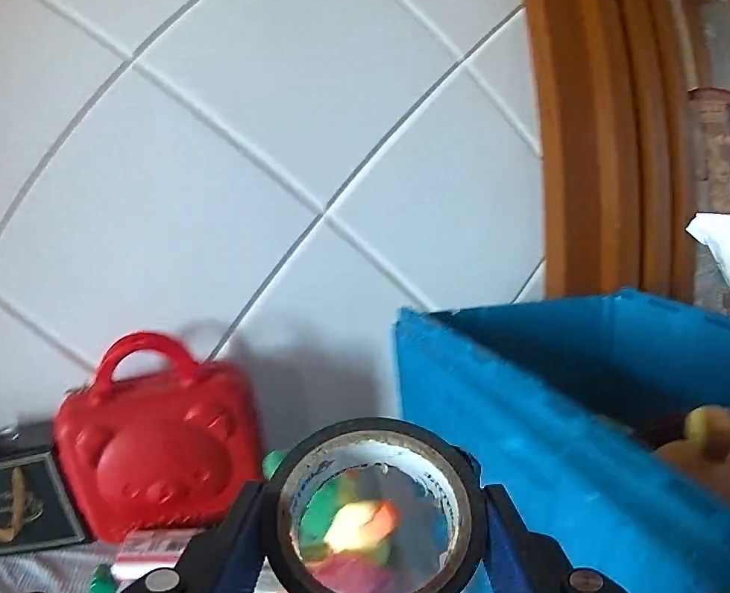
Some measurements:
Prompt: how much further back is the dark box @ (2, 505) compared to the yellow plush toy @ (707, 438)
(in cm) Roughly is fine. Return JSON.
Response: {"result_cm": 23}

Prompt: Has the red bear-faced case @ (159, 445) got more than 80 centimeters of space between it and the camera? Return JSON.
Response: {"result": false}

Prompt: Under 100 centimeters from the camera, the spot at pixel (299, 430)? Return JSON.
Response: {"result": true}

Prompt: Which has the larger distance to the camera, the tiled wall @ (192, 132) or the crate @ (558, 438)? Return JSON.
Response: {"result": "tiled wall"}

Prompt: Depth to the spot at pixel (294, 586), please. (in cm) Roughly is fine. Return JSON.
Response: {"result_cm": 9}

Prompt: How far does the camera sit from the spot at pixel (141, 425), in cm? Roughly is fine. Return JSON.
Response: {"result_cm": 51}

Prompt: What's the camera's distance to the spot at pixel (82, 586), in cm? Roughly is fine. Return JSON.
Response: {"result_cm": 44}

